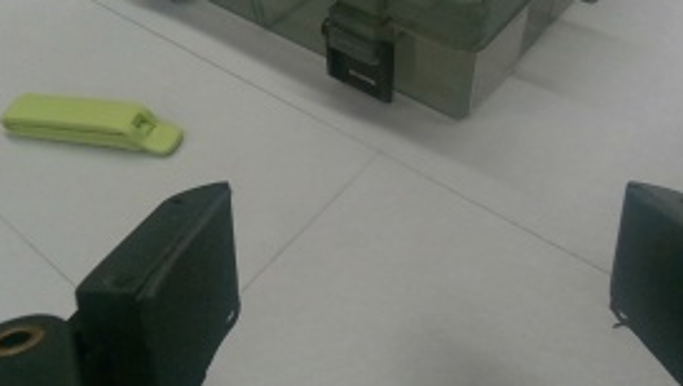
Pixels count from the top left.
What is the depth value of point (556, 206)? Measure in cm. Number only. 16.5
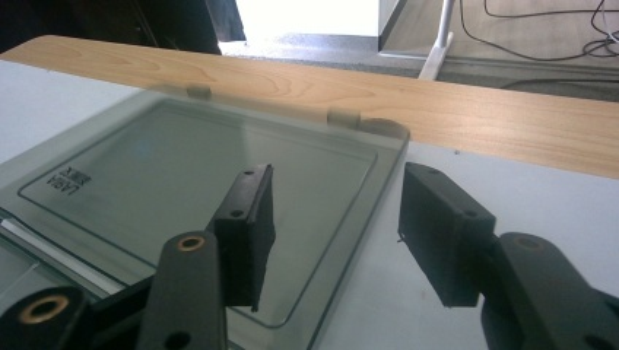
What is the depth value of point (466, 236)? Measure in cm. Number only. 7.1
